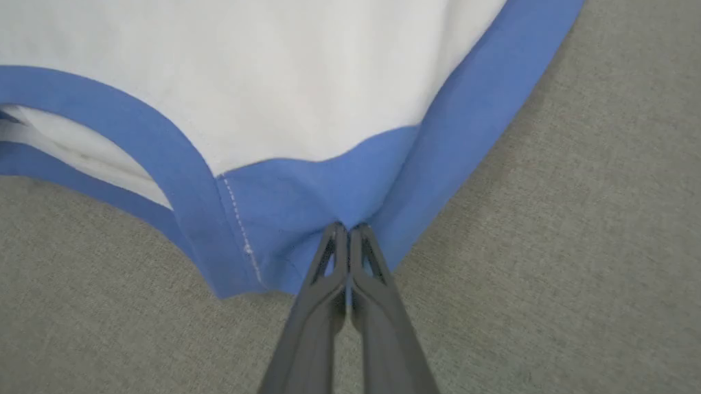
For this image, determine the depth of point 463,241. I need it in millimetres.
165 mm or so.

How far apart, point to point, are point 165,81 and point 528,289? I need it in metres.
approx 0.185 m

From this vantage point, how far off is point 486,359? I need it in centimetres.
It's roughly 15.1 cm from the lens.

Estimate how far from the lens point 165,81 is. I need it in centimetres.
Depth: 13.4 cm.

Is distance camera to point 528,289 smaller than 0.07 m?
No

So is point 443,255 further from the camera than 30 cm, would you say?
No

